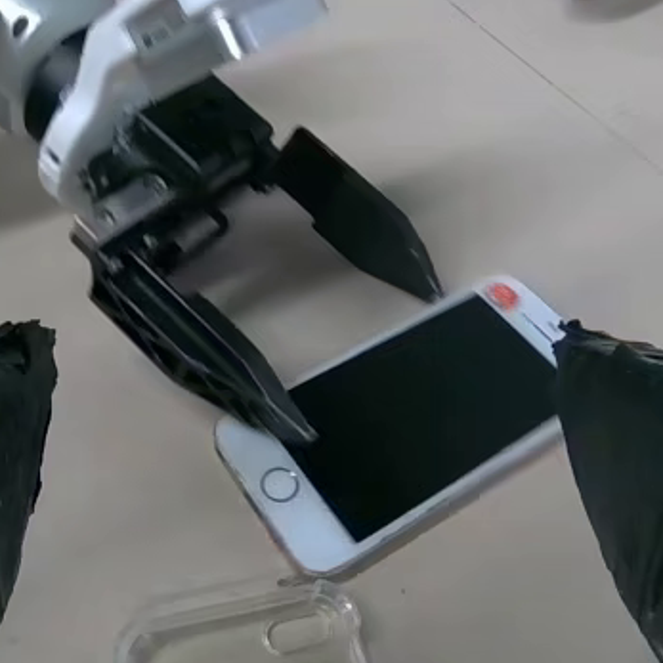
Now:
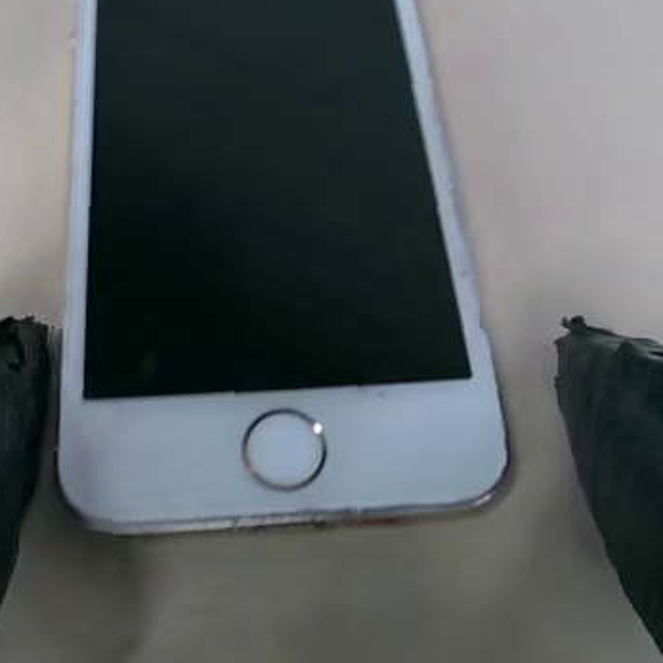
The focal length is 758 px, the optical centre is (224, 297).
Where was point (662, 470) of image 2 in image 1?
on the gripper
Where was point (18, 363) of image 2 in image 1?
on the gripper
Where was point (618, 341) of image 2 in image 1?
on the gripper
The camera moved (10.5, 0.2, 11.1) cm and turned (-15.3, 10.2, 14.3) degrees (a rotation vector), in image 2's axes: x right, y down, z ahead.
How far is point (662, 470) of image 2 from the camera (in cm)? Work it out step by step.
Same point in image 1: it moves with the camera, so can't triangulate
Depth by eye ≈ 7.1 cm
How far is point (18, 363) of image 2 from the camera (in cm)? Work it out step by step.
Same point in image 1: it moves with the camera, so can't triangulate
Depth by eye ≈ 9.0 cm
